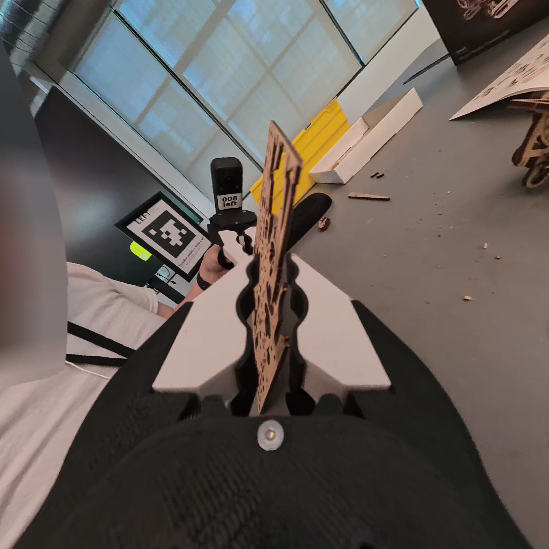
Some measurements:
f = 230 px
**Question:** Need to know how much deeper the spot at x=149, y=40 is than the spot at x=417, y=443.
a) 103.1 cm
b) 226.4 cm
**Answer:** b

**Question:** How far away does the spot at x=259, y=132 sit from the point where this was shot?
a) 673.3 cm
b) 269.8 cm
c) 426.2 cm
**Answer:** b

**Question:** Check which of the spot at x=537, y=211 and the spot at x=496, y=415 is farther from the camera.
a) the spot at x=537, y=211
b) the spot at x=496, y=415
**Answer:** a

**Question:** Looking at this photo, is the spot at x=525, y=253 or the spot at x=519, y=192 farther from where the picture was taken?
a) the spot at x=519, y=192
b) the spot at x=525, y=253
**Answer:** a

